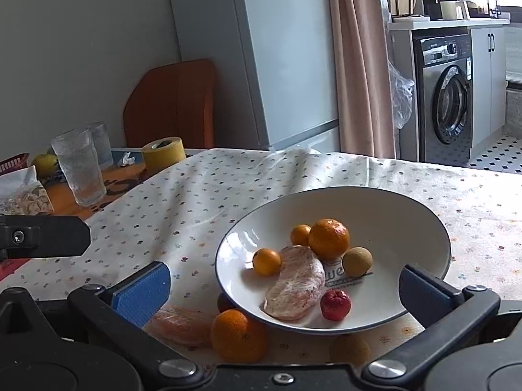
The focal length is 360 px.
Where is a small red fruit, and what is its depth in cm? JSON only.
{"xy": [336, 304], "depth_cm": 25.4}
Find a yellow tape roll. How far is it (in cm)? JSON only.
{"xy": [163, 154], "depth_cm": 61.4}
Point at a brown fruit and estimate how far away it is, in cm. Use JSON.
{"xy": [350, 349], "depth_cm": 22.0}
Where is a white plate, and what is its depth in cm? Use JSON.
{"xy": [407, 218], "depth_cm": 33.3}
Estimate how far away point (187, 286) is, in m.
0.331
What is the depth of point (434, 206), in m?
0.396
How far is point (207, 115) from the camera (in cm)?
113.2
